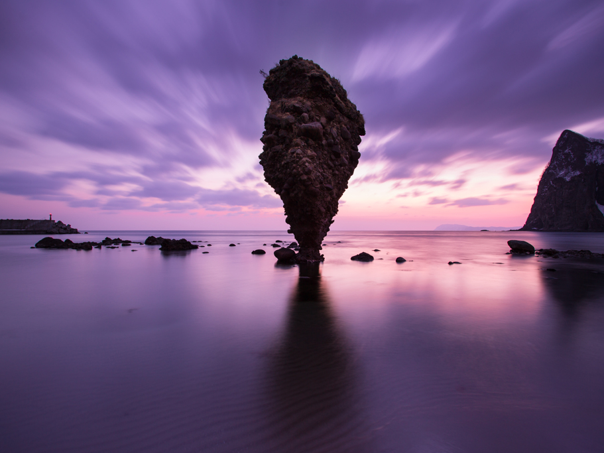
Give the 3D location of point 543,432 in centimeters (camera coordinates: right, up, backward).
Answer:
(281, -238, -293)

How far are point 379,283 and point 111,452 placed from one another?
37.6 feet

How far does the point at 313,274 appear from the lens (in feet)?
49.5

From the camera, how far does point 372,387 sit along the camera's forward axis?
3956 mm

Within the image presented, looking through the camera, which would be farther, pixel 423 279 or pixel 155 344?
pixel 423 279

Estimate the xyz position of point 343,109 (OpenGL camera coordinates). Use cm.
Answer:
(288, 806, -1785)

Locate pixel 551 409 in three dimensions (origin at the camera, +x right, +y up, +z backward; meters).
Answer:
(3.29, -2.40, -3.31)

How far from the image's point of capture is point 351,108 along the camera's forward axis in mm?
18512

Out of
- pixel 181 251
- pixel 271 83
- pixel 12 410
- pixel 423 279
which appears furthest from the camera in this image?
pixel 181 251

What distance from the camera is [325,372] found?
4398 mm

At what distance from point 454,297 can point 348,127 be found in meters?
13.0

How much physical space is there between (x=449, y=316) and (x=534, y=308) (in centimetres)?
342

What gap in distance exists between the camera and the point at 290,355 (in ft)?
16.7

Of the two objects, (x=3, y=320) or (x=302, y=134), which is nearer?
(x=3, y=320)

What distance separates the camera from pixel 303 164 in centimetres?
1478

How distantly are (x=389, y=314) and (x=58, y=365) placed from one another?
764 centimetres

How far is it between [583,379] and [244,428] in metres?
5.34

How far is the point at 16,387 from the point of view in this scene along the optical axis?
4038 mm

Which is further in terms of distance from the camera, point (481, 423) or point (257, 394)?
point (257, 394)

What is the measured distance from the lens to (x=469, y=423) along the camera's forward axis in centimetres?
309

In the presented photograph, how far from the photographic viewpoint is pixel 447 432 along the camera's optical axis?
118 inches

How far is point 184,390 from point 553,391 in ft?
17.9

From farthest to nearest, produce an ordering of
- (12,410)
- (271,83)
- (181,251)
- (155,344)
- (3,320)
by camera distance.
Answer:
(181,251)
(271,83)
(3,320)
(155,344)
(12,410)
